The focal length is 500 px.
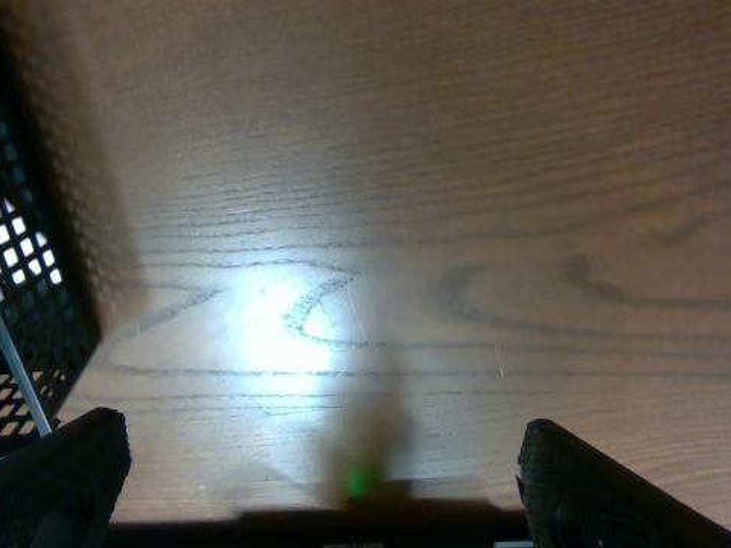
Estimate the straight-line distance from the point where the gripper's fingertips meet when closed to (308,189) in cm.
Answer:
20.3

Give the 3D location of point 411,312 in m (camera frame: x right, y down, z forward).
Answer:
(0.028, 0.024, 0.310)

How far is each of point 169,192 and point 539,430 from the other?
0.249 metres

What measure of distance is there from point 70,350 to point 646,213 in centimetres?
33.9

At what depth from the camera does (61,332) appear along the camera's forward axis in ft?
0.896

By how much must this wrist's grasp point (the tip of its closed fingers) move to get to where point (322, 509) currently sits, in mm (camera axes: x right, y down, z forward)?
(-25, 146, 282)

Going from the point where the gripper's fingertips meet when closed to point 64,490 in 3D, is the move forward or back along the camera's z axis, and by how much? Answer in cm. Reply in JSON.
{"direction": "back", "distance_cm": 2.4}

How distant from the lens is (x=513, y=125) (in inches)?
10.46

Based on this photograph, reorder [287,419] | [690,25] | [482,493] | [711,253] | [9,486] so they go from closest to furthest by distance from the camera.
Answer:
[9,486]
[690,25]
[711,253]
[287,419]
[482,493]

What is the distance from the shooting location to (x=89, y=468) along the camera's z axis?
0.078 metres

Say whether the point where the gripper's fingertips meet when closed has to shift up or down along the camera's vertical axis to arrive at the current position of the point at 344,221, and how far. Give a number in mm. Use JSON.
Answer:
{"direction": "up", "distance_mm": 65}

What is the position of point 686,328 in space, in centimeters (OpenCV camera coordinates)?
(19.1, 3.2, 31.3)

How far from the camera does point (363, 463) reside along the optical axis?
358 millimetres

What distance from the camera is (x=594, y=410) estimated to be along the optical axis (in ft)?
1.107

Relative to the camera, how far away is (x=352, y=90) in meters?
0.258

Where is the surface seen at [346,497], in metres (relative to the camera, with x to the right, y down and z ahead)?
(-0.015, 0.168, 0.371)

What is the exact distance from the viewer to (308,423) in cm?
34.5

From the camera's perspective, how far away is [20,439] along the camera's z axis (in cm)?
25.2

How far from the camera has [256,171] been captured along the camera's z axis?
274mm

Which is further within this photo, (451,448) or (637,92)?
(451,448)

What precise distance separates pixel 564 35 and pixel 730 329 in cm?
20.2

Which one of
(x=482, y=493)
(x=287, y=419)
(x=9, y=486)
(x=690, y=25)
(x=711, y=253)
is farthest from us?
(x=482, y=493)

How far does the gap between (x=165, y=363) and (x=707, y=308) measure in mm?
339

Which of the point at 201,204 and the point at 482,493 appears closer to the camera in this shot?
the point at 201,204

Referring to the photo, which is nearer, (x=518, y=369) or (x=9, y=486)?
(x=9, y=486)

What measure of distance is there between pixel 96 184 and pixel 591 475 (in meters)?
0.289

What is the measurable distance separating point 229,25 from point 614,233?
237 millimetres
